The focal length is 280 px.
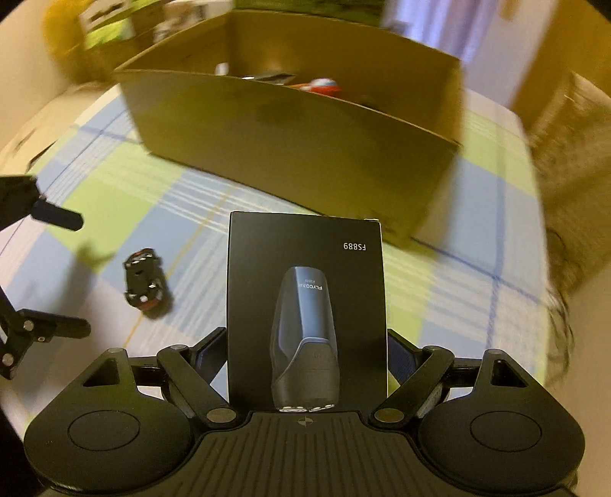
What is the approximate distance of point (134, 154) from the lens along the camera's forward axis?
0.29 meters

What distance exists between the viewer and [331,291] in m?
0.12

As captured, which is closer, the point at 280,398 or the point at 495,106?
the point at 280,398

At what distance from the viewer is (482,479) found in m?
0.03

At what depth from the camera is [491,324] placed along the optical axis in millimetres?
222

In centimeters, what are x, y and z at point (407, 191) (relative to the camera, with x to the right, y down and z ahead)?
(7.1, -5.1, 18.7)

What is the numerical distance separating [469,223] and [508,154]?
20.8cm

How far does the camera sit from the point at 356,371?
11.2 cm

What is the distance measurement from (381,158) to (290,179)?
0.284 feet

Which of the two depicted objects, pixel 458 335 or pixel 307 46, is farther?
pixel 307 46

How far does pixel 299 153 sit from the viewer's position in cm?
20.2

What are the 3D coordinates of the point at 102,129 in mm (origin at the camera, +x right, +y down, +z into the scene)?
(-312, -209, 321)

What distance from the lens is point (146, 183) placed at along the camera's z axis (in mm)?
274

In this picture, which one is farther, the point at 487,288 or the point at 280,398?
the point at 487,288

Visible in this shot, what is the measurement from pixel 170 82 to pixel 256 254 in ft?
0.60

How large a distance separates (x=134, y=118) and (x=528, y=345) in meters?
0.47

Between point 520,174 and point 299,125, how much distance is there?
36.6 centimetres

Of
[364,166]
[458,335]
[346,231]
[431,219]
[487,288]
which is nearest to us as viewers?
[346,231]

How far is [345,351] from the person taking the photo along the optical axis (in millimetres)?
113

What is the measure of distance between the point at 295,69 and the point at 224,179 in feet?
0.68

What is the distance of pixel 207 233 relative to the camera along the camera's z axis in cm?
24.9

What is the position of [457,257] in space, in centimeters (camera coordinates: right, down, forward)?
(15.0, -0.7, 25.3)

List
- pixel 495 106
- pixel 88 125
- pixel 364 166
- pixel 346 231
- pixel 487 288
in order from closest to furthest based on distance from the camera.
pixel 346 231, pixel 364 166, pixel 487 288, pixel 88 125, pixel 495 106
